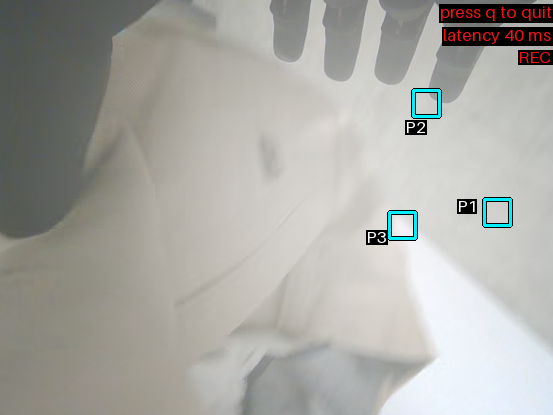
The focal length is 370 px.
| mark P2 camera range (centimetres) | 51.4 |
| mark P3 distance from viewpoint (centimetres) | 53.6 |
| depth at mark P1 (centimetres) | 48.5 |
